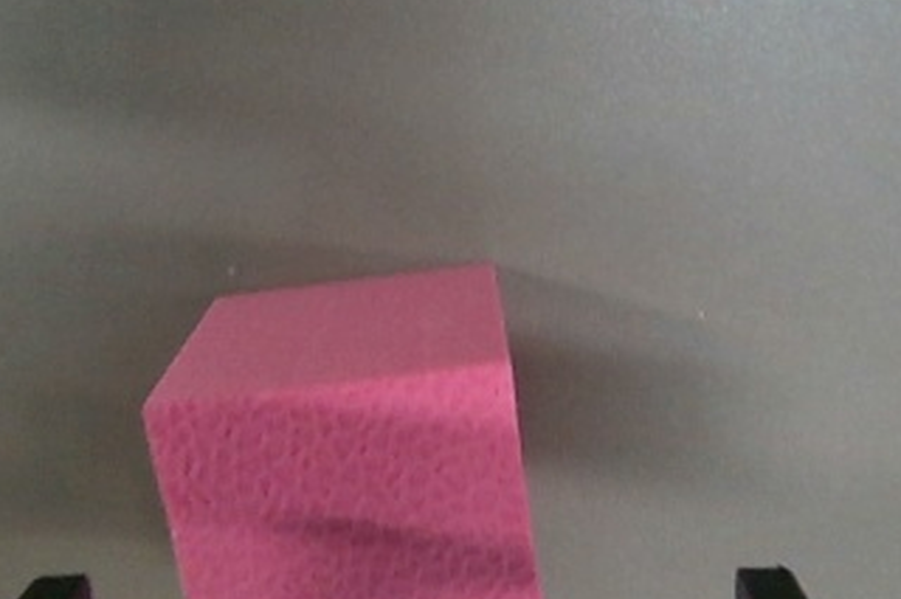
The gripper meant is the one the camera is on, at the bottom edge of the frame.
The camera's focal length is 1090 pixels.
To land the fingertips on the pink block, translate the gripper 15 millimetres left, 21 millimetres up and 13 millimetres forward.
